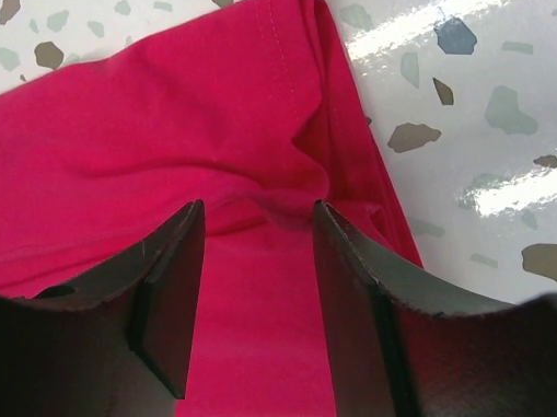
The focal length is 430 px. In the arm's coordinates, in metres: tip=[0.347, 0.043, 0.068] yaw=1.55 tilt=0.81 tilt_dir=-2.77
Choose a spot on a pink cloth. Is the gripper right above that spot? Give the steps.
Pink cloth: at (229, 109)
Going straight down, the gripper lands at: (297, 188)
Gap right in the picture ≈ -0.032 m
Gap up in the picture ≈ 0.034 m
Picture right, in the arm's axes = (cos(yaw), sin(yaw)) = (cos(1.55), sin(1.55)) = (0.021, 1.000)
Picture up, in the arm's axes = (-sin(yaw), cos(yaw)) = (-1.000, 0.021)
Move = gap right · picture right + gap up · picture up = -0.032 · (0.021, 1.000) + 0.034 · (-1.000, 0.021) = (-0.035, -0.031) m
Goal = tip + move = (0.347, 0.043) + (-0.035, -0.031) = (0.312, 0.012) m
Distance to move = √((-0.035)² + (-0.031)²) = 0.047 m
Lined up (within 0.02 m)? 0.047 ≥ 0.02, so no
